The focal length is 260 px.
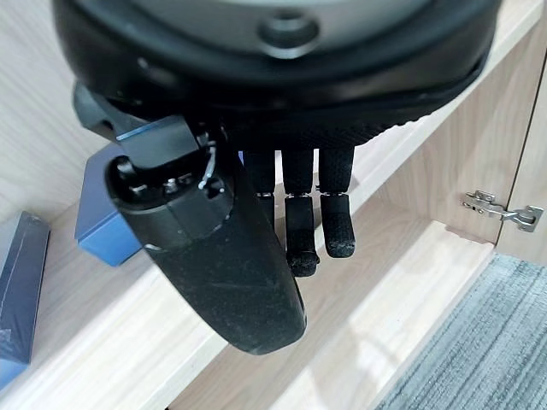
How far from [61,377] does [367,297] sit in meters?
0.42

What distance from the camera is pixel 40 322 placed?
0.22m

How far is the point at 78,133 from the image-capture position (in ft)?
1.12

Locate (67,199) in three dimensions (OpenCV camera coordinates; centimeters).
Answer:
(-28.7, -2.0, 36.4)

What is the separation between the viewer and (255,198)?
0.07 m

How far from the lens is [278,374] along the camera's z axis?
41.8cm

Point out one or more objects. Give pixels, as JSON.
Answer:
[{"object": "blue folder", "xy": [102, 231]}]

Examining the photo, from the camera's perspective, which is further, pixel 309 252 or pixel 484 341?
pixel 484 341

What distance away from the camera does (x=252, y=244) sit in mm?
65

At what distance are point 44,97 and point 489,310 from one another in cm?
73.4

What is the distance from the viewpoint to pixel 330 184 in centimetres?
14.2

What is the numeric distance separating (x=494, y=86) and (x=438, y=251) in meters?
0.29

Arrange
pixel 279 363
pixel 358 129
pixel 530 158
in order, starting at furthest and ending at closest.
pixel 279 363 > pixel 530 158 > pixel 358 129

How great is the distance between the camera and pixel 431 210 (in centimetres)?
48.9

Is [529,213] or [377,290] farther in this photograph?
[377,290]

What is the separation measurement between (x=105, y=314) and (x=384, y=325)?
1.339 feet

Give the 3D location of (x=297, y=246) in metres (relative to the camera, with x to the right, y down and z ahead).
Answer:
(0.013, 0.017, 0.134)

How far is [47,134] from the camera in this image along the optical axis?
326 millimetres
